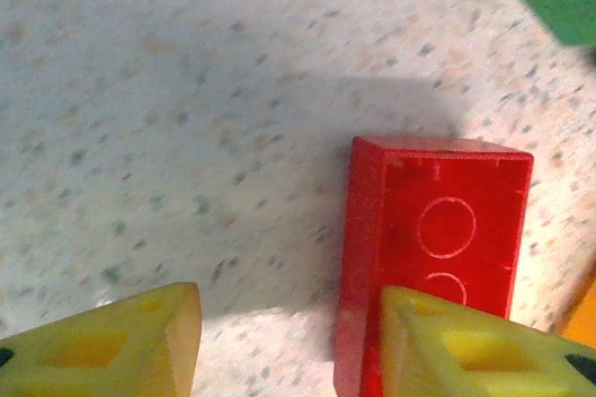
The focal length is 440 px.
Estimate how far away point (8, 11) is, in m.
0.089
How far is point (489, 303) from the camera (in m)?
0.091
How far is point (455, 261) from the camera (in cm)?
8.9
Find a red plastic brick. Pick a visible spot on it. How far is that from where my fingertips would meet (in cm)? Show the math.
Where the fingertips would meet: pixel (286, 308), depth ≈ 9.3 cm
Red plastic brick: pixel (436, 206), depth ≈ 8.6 cm
Forward = object depth - fingertip depth = 8.6 - 9.3 = -0.7 cm
Right of the fingertips ≈ 2.9 cm
Down from the fingertips ≈ -2.2 cm
Distance = √(forward² + right² + down²) = √((-0.7)² + 2.9² + (-2.2)²) = 3.7 cm
